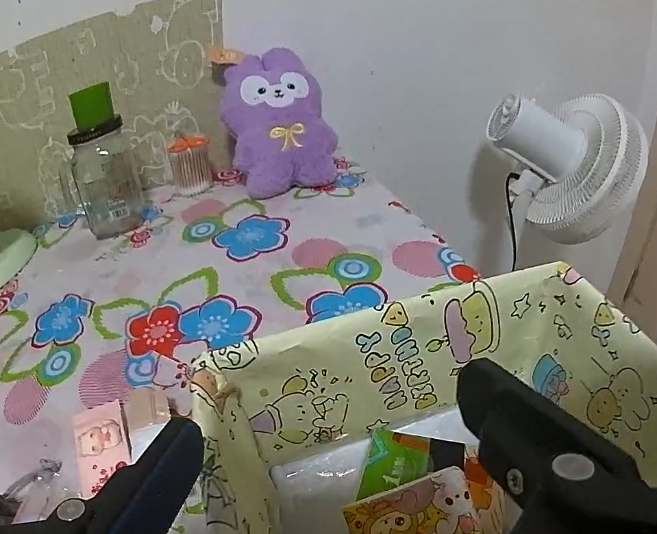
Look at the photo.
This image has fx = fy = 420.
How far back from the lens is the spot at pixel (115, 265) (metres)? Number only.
0.429
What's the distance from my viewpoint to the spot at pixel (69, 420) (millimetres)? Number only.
256
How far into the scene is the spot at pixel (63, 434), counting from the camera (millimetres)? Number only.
246
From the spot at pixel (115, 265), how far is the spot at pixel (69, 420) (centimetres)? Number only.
21.1
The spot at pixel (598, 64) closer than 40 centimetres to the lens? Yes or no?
No.
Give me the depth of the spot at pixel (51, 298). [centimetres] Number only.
39.0
